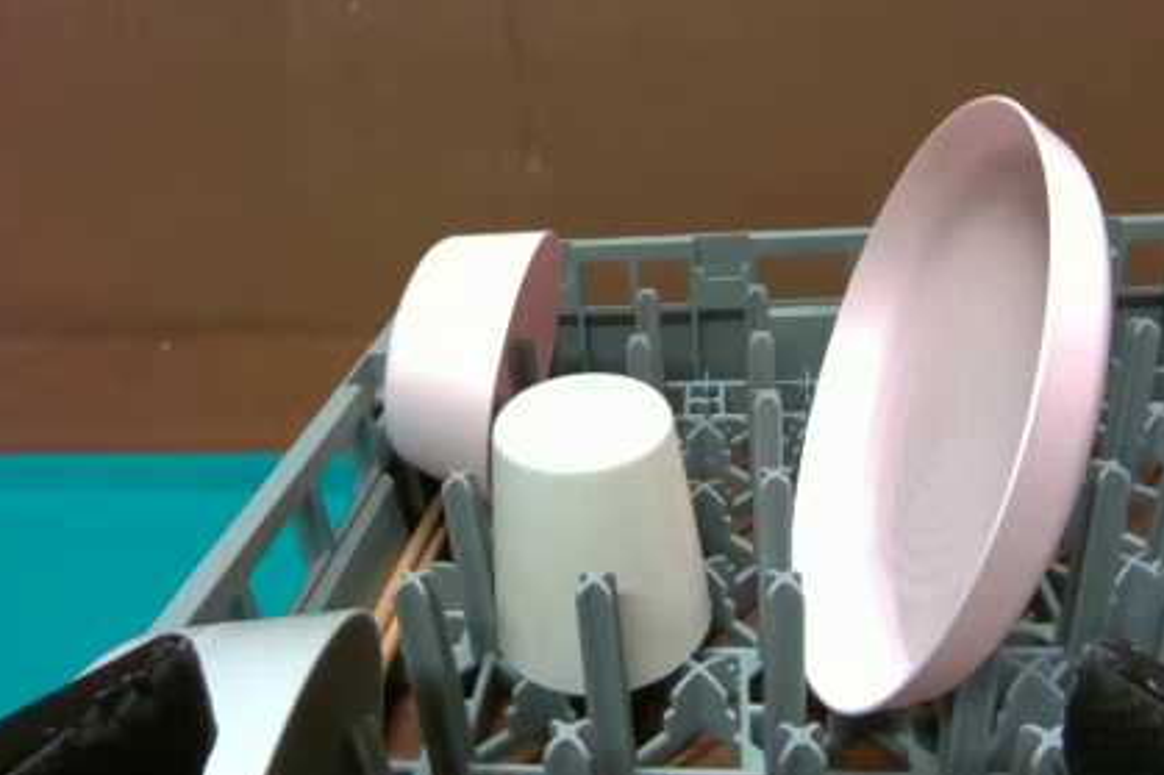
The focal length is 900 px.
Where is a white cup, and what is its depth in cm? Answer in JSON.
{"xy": [590, 470], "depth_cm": 26.0}
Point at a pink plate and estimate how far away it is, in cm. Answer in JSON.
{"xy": [954, 418], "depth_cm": 29.2}
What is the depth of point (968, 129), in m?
0.275
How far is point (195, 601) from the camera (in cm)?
24.0
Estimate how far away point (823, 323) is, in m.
0.479
